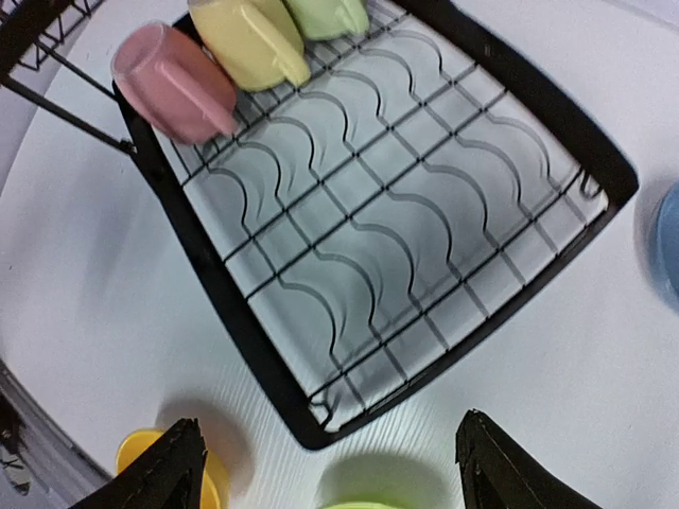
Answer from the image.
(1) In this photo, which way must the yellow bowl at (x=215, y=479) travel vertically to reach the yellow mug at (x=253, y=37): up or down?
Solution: Up.
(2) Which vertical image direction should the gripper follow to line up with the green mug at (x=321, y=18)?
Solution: Up.
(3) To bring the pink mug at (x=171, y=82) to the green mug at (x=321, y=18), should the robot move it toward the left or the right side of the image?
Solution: Right.
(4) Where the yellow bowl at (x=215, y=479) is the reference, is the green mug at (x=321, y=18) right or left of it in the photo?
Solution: Right.
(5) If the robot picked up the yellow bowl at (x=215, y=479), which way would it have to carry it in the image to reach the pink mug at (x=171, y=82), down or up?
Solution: Up.
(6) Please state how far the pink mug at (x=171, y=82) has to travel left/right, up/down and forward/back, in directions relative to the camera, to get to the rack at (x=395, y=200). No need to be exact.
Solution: Right 0.17 m, down 0.09 m, forward 0.03 m.
